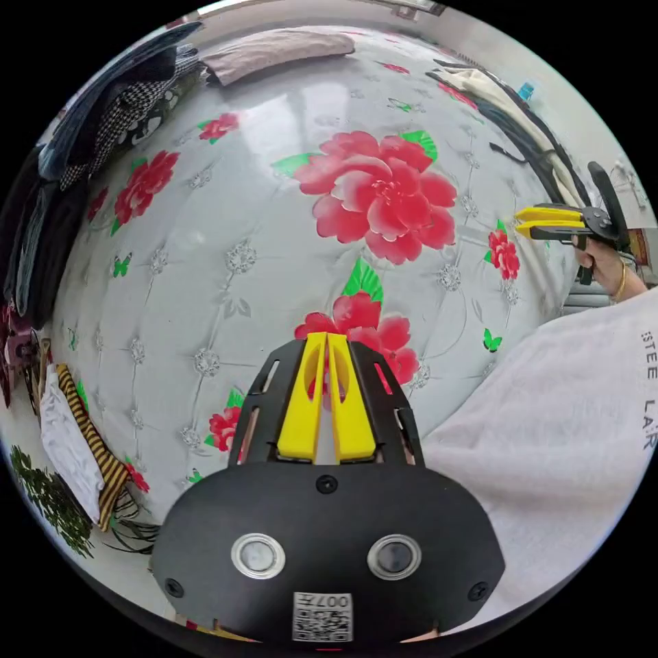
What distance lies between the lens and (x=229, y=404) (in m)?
0.310

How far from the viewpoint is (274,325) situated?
11.83 inches

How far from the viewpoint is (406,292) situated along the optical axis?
30.7 cm

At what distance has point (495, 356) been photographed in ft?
1.056

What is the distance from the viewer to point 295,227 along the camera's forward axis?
0.936 feet

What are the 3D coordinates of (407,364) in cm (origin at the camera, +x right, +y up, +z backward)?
(13.2, -5.1, -31.8)

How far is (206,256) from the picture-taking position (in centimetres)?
28.0

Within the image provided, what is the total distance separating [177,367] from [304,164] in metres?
0.453

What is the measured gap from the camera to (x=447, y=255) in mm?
305

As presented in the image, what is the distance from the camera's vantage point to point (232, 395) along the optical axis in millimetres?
309

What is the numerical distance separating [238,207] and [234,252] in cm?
8.8

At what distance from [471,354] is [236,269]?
1.503 feet

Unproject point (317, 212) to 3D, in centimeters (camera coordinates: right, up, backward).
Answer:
(-2.3, 20.6, -28.4)

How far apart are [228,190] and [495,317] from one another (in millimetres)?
586

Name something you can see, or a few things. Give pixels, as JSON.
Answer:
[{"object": "white shirt", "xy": [569, 439]}, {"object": "striped cloth", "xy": [86, 432]}]
